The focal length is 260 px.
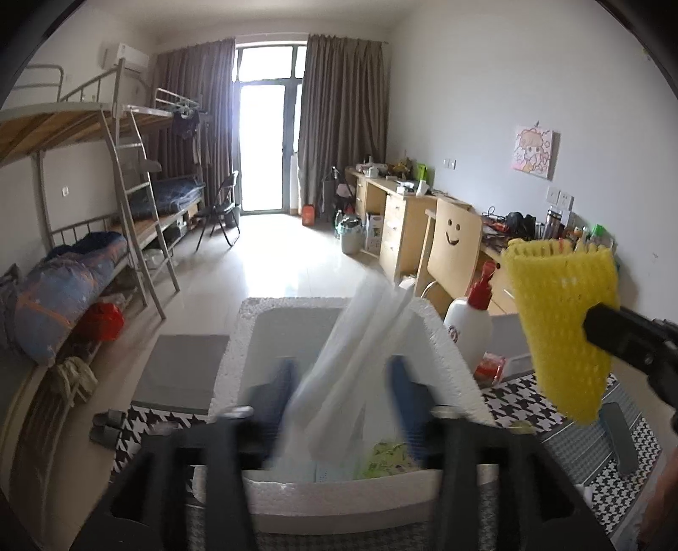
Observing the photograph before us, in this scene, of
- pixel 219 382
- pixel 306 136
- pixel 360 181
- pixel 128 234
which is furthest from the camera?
pixel 306 136

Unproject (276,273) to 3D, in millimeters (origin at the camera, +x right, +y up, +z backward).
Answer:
(-515, 185, -2091)

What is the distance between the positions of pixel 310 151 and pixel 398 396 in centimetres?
352.3

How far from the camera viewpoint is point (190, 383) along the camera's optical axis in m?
0.311

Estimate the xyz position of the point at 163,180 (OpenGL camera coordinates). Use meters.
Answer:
(-2.335, 1.521, -2.627)

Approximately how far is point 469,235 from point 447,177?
50.54 inches

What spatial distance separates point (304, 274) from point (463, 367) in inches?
78.47

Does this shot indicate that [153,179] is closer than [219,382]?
No

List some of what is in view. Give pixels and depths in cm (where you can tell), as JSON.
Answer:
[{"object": "green packet", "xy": [386, 458]}, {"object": "smiley-face chair", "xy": [454, 250], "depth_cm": 110.1}, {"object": "yellow foam net sleeve", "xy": [559, 322]}, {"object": "open white styrofoam box", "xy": [445, 352], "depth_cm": 18.2}]

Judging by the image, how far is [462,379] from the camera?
0.158 m

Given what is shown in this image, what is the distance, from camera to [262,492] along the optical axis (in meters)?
0.091

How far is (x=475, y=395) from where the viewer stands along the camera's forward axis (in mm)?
146

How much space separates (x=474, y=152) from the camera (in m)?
1.525

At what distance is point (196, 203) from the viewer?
2.652 metres

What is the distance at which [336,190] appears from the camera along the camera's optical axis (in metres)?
2.900

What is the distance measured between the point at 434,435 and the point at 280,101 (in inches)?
150.20

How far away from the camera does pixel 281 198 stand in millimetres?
3447
